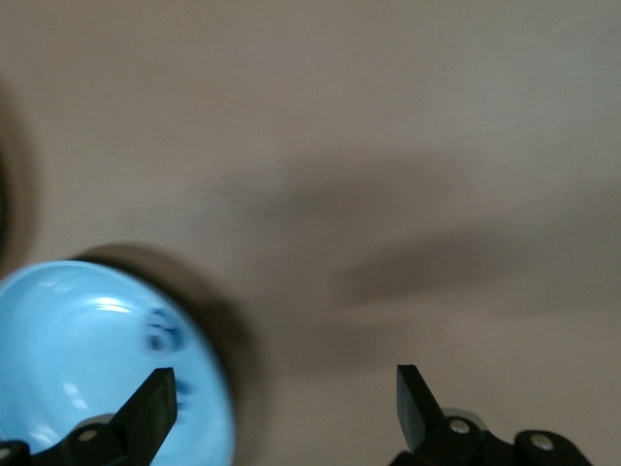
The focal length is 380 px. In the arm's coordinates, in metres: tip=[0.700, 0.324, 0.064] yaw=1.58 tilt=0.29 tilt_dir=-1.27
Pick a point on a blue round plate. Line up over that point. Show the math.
Blue round plate: pixel (58, 350)
Where the gripper would land: (322, 315)
Error right in the image ≈ -0.191 m
Error up in the image ≈ -0.042 m
Image right, in the arm's axes = (cos(yaw), sin(yaw)) = (cos(1.58), sin(1.58)) = (-0.009, 1.000)
Image up, in the arm's axes = (-sin(yaw), cos(yaw)) = (-1.000, -0.009)
Move = error right × image right + error up × image up = -0.191 × (-0.009, 1.000) + (-0.042) × (-1.000, -0.009) = (0.044, -0.191) m
Target = tip + move = (0.700, 0.324) + (0.044, -0.191) = (0.744, 0.133) m
Distance to move = √(0.044² + (-0.191)²) = 0.196 m
Already lined up (within 0.02 m)? 0.196 ≥ 0.02, so no
